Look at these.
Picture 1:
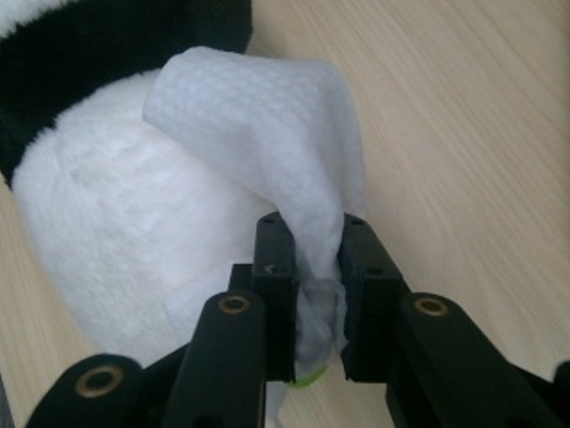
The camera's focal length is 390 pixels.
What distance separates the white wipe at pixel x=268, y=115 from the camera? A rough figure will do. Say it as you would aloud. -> nine centimetres
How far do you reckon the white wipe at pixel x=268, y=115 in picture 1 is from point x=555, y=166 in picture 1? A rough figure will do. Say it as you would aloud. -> twenty-one centimetres
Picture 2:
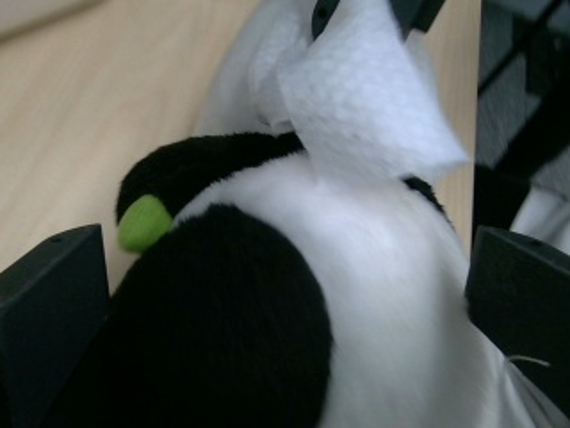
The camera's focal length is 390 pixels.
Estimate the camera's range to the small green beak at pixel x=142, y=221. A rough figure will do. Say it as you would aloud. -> eleven centimetres
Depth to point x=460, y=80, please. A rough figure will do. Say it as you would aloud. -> thirty-two centimetres
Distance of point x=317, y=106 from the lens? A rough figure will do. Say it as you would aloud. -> nine centimetres
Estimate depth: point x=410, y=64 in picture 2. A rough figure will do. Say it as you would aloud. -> nine centimetres
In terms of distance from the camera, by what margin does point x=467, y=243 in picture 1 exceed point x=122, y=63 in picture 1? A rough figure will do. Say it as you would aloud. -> eight centimetres
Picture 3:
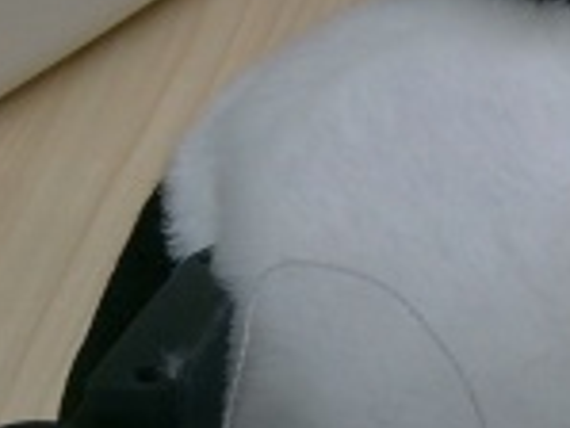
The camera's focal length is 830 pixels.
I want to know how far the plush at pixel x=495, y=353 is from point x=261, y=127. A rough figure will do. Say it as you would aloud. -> four centimetres
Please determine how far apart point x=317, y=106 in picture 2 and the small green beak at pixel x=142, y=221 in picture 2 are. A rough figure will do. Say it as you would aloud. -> six centimetres
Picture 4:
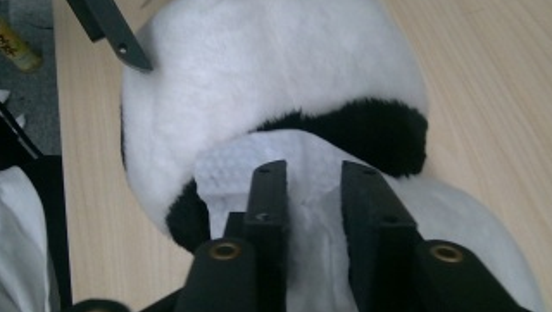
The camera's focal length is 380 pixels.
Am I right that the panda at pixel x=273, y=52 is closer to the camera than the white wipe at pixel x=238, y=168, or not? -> no
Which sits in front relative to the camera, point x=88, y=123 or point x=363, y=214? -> point x=363, y=214
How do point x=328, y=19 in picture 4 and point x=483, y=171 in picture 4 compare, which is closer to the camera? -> point x=328, y=19 in picture 4
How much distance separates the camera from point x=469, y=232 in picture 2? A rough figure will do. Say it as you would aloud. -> twenty-seven centimetres
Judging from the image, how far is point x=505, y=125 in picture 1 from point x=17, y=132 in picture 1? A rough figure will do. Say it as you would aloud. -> twenty-five centimetres
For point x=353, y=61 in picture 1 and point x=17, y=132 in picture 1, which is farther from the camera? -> point x=353, y=61 in picture 1
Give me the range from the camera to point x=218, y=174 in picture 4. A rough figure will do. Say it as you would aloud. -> twelve centimetres
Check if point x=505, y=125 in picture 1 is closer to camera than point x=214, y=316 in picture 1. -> no
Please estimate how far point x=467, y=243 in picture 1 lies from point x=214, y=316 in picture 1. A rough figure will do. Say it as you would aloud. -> nineteen centimetres
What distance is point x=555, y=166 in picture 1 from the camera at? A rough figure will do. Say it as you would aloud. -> twenty-three centimetres
